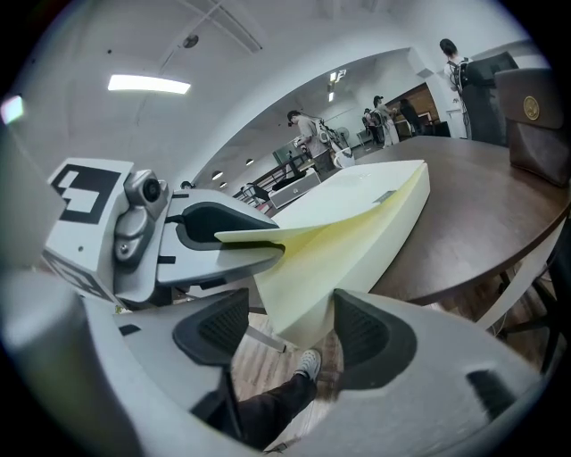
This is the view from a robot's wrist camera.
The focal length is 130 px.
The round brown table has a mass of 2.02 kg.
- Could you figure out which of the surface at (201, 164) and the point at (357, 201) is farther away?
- The surface at (201, 164).
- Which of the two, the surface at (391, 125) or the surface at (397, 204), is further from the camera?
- The surface at (391, 125).
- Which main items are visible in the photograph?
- Grippers, a white and yellow object, a table, a brown bag, people and ceiling lights
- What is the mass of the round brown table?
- 2.02 kg
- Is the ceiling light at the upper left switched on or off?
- On
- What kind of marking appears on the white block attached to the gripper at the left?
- A black and white square marker pattern
